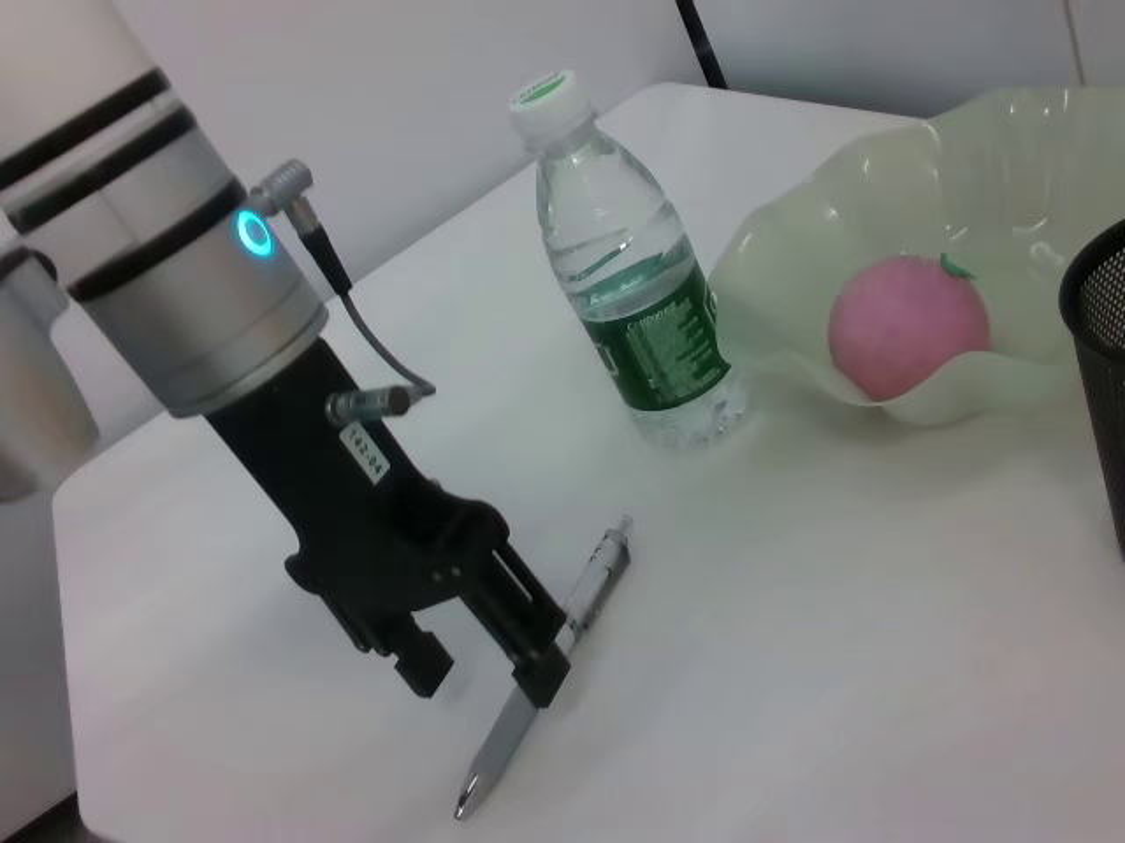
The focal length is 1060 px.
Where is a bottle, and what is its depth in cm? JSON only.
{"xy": [616, 237], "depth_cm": 44.5}
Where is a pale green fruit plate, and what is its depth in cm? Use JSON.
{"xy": [1009, 180], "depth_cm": 51.0}
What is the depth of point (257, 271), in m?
0.319
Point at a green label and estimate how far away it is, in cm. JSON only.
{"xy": [661, 359], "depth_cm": 46.8}
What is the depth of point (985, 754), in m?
0.326
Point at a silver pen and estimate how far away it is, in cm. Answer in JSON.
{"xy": [587, 598], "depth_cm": 44.6}
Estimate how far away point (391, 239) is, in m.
0.881
